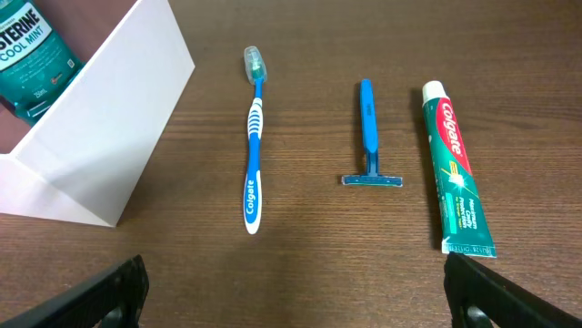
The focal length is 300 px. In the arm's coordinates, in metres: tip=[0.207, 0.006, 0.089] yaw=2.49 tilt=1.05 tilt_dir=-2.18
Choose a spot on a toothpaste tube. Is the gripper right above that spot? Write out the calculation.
Toothpaste tube: pixel (467, 240)
Where the gripper would land: (302, 318)
Error right in the image ≈ 0.107 m
Error up in the image ≈ 0.041 m
Image right, in the arm's axes = (cos(yaw), sin(yaw)) = (cos(2.49), sin(2.49)) = (-0.795, 0.606)
Image up, in the arm's axes = (-sin(yaw), cos(yaw)) = (-0.606, -0.795)
Move = error right · image right + error up · image up = 0.107 · (-0.795, 0.606) + 0.041 · (-0.606, -0.795) = (-0.110, 0.032) m
New position = tip + move = (0.207, 0.006) + (-0.110, 0.032) = (0.097, 0.038) m
Distance to move = √((-0.110)² + 0.032²) = 0.115 m
Lined up (within 0.02 m)? 0.115 ≥ 0.02, so no
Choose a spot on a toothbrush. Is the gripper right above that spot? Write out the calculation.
Toothbrush: pixel (255, 67)
Where the gripper would land: (302, 318)
Error right in the image ≈ -0.039 m
Error up in the image ≈ 0.214 m
Image right, in the arm's axes = (cos(yaw), sin(yaw)) = (cos(2.49), sin(2.49)) = (-0.795, 0.606)
Image up, in the arm's axes = (-sin(yaw), cos(yaw)) = (-0.606, -0.795)
Move = error right · image right + error up · image up = -0.039 · (-0.795, 0.606) + 0.214 · (-0.606, -0.795) = (-0.099, -0.194) m
New position = tip + move = (0.207, 0.006) + (-0.099, -0.194) = (0.108, -0.188) m
Distance to move = √((-0.099)² + (-0.194)²) = 0.218 m
Lined up (within 0.02 m)? 0.218 ≥ 0.02, so no
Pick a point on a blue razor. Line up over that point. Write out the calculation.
Blue razor: pixel (370, 179)
Where the gripper would land: (302, 318)
Error right in the image ≈ 0.053 m
Error up in the image ≈ 0.089 m
Image right, in the arm's axes = (cos(yaw), sin(yaw)) = (cos(2.49), sin(2.49)) = (-0.795, 0.606)
Image up, in the arm's axes = (-sin(yaw), cos(yaw)) = (-0.606, -0.795)
Move = error right · image right + error up · image up = 0.053 · (-0.795, 0.606) + 0.089 · (-0.606, -0.795) = (-0.096, -0.039) m
New position = tip + move = (0.207, 0.006) + (-0.096, -0.039) = (0.111, -0.033) m
Distance to move = √((-0.096)² + (-0.039)²) = 0.104 m
Lined up already (within 0.02 m)? 0.104 ≥ 0.02, so no
